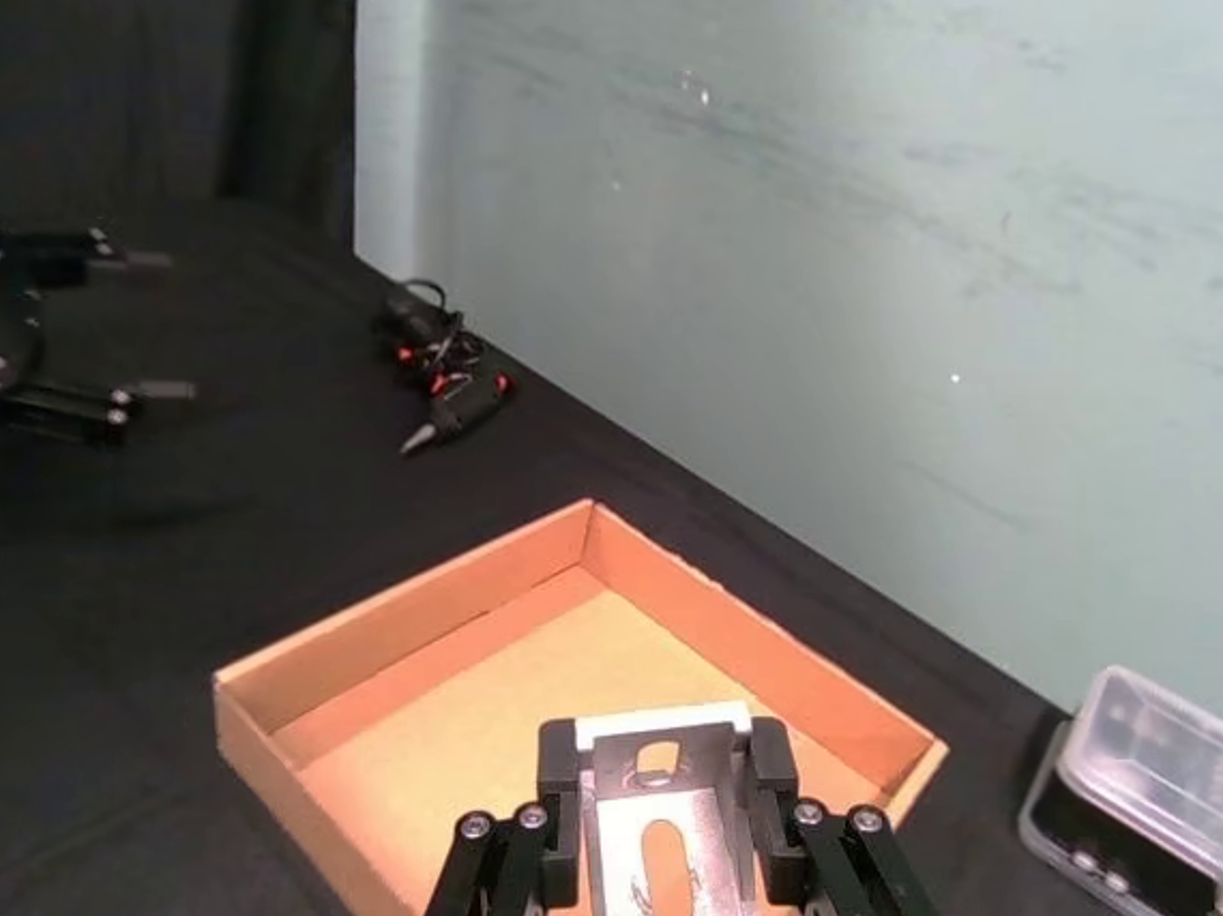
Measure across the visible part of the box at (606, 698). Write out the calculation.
True size ≈ 22.7 cm
Edges: (260, 797), (799, 644)
Apparent size = √((799 − 260)² + (797 − 644)²) = 560 px
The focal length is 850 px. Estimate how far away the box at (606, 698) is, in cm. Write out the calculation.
Depth = focal length × true size / apparent size = 850 × 22.7 / 560 = 34.5 cm
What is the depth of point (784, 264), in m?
0.781
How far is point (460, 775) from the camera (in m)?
0.328
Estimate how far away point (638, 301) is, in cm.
91.5
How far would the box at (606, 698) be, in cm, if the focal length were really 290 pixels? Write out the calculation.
Depth = focal length × true size / apparent size = 290 × 22.7 / 560 = 11.8 cm
